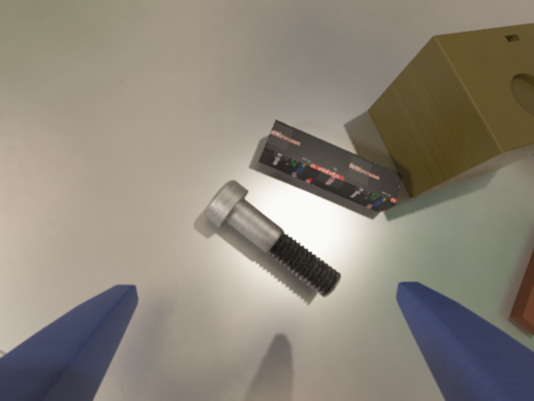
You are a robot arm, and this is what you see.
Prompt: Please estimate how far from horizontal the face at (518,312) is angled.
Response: 90 degrees.

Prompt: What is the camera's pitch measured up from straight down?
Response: 22 degrees.

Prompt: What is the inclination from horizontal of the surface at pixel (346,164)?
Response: 0 degrees.

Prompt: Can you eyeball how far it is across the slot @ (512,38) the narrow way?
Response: 0.4 cm.

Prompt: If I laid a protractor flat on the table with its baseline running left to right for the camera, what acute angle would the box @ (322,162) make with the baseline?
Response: 19 degrees.

